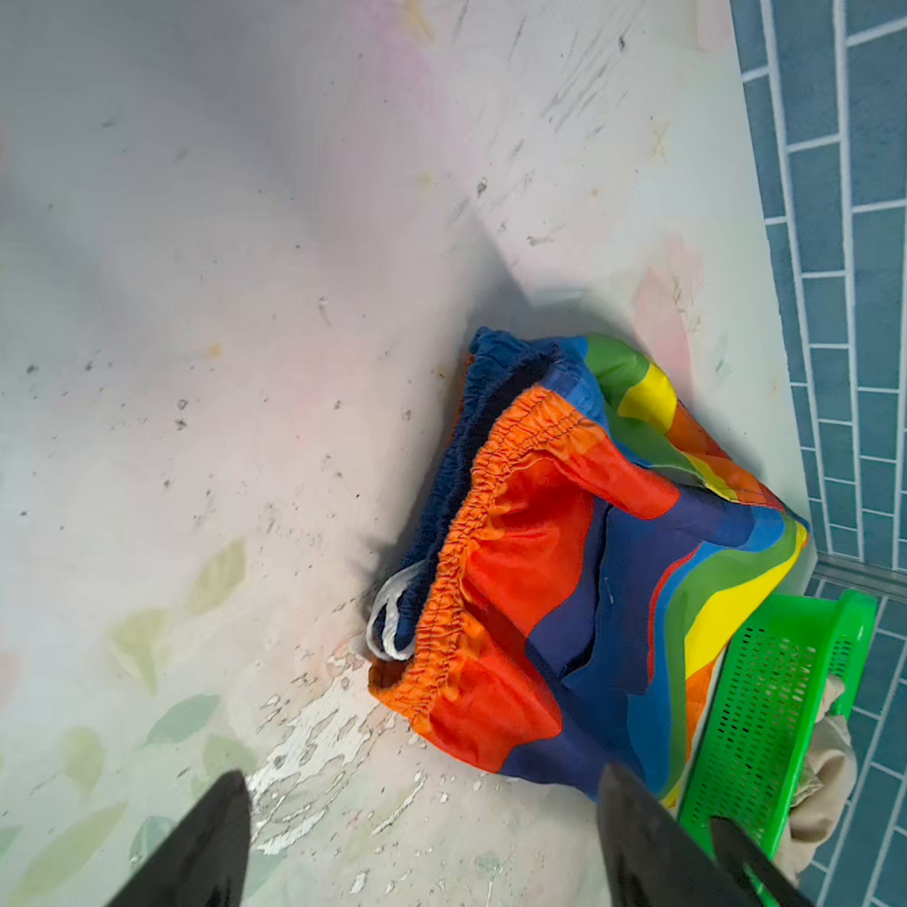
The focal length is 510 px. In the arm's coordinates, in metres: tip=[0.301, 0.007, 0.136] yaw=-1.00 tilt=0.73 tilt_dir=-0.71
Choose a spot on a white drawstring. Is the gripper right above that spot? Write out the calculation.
White drawstring: at (387, 599)
Going straight down, the gripper lands at: (189, 560)
Offset right in the image ~ 0.078 m
Offset up in the image ~ -0.036 m
Image right, in the arm's axes = (cos(yaw), sin(yaw)) = (cos(-1.00), sin(-1.00)) = (0.540, -0.841)
Image up, in the arm's axes = (-sin(yaw), cos(yaw)) = (0.841, 0.540)
Move = offset right * image right + offset up * image up = 0.078 * (0.540, -0.841) + (-0.036) * (0.841, 0.540) = (0.012, -0.085) m
Target = tip + move = (0.301, 0.007) + (0.012, -0.085) = (0.313, -0.078) m
Distance to move = sqrt(0.012**2 + (-0.085)**2) = 0.086 m
Lined up (within 0.02 m)? 0.086 >= 0.02, so no
